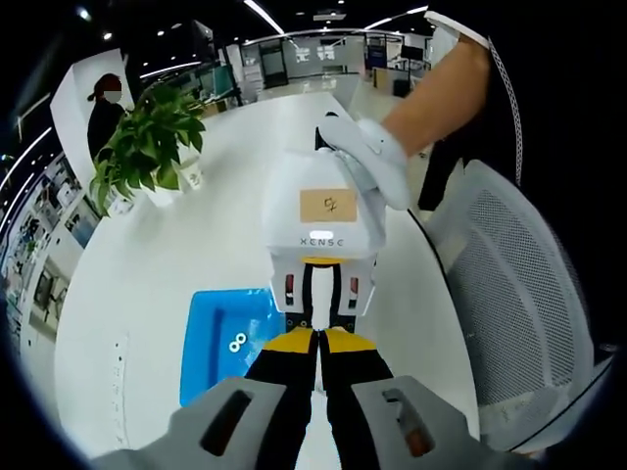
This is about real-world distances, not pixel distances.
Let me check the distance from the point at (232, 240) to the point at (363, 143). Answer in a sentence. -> That's roughly 34.1 centimetres.
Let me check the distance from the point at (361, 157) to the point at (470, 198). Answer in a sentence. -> That's roughly 27.7 centimetres.
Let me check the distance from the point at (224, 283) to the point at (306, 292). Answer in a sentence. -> That's roughly 20.4 centimetres.
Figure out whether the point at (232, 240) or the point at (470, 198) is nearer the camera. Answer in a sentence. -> I'd say the point at (470, 198).
